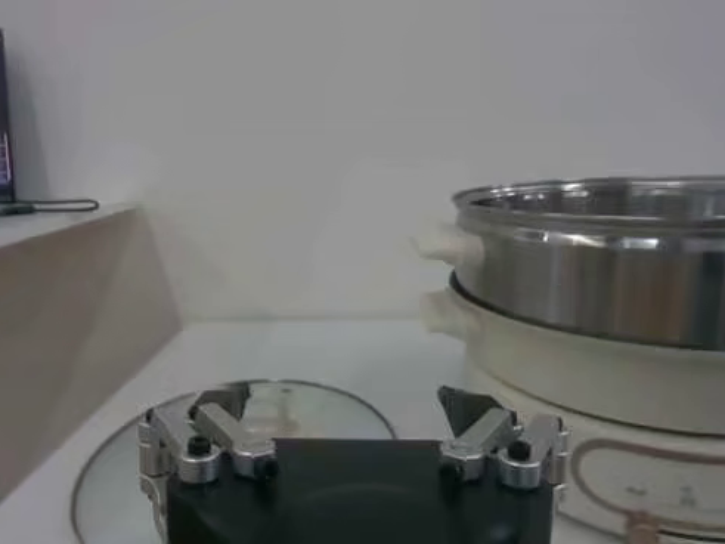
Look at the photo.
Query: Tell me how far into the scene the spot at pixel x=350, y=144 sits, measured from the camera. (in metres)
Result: Approximately 0.726 m.
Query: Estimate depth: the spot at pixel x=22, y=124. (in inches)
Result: Maybe 30.2 in.
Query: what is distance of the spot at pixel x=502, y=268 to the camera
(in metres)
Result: 0.340 m or so.
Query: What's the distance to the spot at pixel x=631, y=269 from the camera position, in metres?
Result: The depth is 0.284 m.
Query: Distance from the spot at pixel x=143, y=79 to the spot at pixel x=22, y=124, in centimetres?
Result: About 23.3 cm, straight-line.
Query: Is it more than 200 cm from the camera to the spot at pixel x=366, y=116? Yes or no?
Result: no
